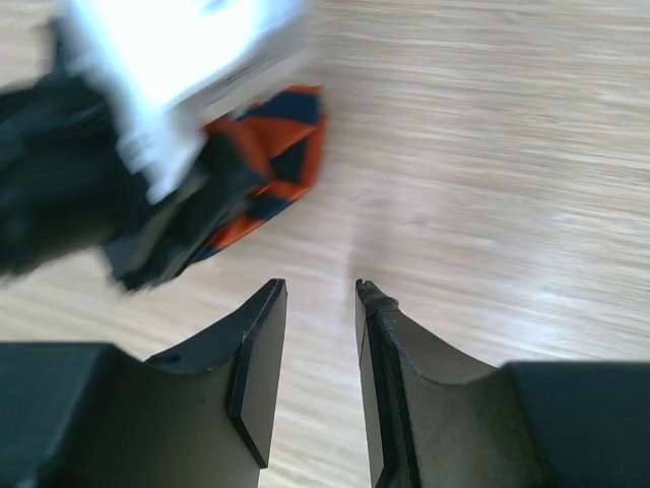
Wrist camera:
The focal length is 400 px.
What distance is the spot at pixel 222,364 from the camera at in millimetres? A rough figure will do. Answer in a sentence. It's roughly 71 mm from the lens.
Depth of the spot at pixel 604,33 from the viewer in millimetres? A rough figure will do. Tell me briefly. Close to 212 mm.
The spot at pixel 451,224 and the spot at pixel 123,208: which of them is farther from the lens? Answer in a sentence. It would be the spot at pixel 451,224.
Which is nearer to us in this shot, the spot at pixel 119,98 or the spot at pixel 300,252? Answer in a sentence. That would be the spot at pixel 119,98.
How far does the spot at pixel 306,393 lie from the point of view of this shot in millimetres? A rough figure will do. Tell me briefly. 255 mm from the camera.
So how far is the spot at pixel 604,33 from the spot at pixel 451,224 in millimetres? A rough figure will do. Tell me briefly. approx 129 mm
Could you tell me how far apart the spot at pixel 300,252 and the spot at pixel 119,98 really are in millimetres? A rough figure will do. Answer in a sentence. It's about 149 mm.
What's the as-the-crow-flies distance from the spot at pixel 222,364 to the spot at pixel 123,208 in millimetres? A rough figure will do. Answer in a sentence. They're about 100 mm apart.
